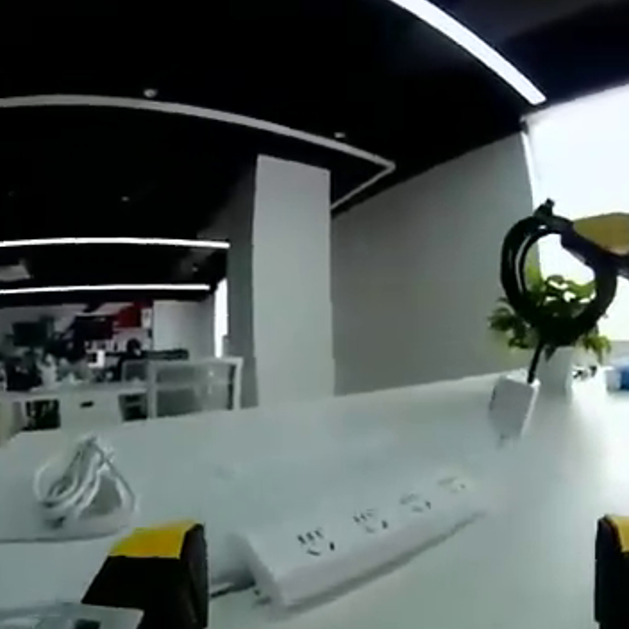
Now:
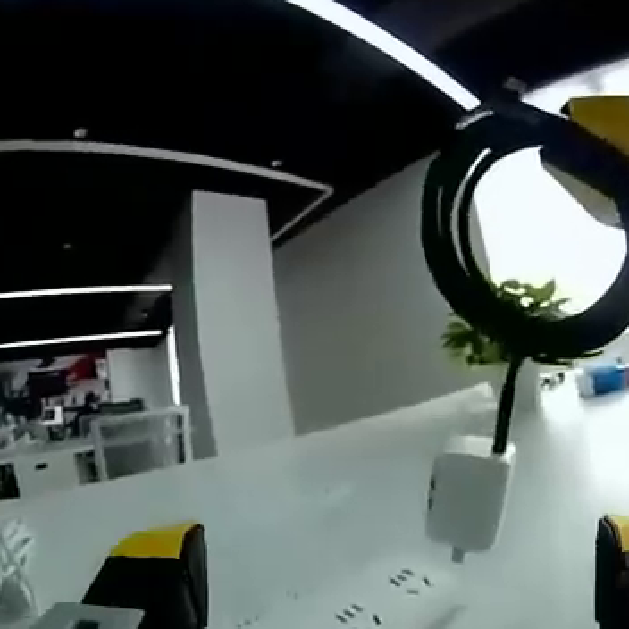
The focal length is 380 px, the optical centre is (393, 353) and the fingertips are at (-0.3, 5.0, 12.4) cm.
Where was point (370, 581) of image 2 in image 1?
[387, 498]
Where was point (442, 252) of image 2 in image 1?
[509, 279]
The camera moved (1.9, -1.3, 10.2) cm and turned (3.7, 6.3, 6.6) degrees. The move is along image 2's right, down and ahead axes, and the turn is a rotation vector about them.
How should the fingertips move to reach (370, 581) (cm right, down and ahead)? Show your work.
In image 1: (387, 498)
Lens distortion: too large to triangulate
Depth by eye ~ 20.2 cm
Right of the camera ~ -1.4 cm
Down from the camera ~ 14.0 cm
Offset = (right, down, depth) - fingertips = (-1.4, 14.0, 20.2) - (-0.3, 5.0, 12.4) = (-1.1, 9.0, 7.8) cm
Between the fingers? no
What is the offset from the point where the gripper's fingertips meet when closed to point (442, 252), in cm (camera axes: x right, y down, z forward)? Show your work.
In image 1: (509, 279)
Lens distortion: too large to triangulate
Depth by eye ~ 14.6 cm
Right of the camera = (x - centre x) * depth / focal length = (442 - 393) * 14.6 / 380 = 1.9 cm
Down from the camera = (y - centre y) * depth / focal length = (252 - 353) * 14.6 / 380 = -3.9 cm
Offset = (right, down, depth) - fingertips = (1.9, -3.9, 14.6) - (-0.3, 5.0, 12.4) = (2.2, -8.9, 2.2) cm
Between the fingers? no
